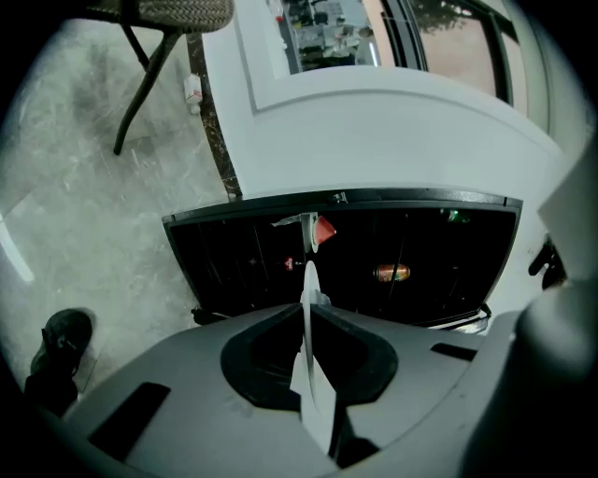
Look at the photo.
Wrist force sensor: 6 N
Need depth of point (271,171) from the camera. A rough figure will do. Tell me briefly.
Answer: 21 inches, roughly.
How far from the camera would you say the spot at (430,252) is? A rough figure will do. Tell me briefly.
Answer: About 16 inches from the camera.
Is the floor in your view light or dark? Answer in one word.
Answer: Light
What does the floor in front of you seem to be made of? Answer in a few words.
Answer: Polished stone or tile
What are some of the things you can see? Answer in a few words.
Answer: A chair, a shoe, a black rectangular object
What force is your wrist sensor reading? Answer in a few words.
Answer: 6 N
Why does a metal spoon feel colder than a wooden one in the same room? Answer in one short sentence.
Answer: Metal conducts heat away from your hand faster than wood does.
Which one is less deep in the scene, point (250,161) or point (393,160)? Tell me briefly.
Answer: Going with point (393,160).
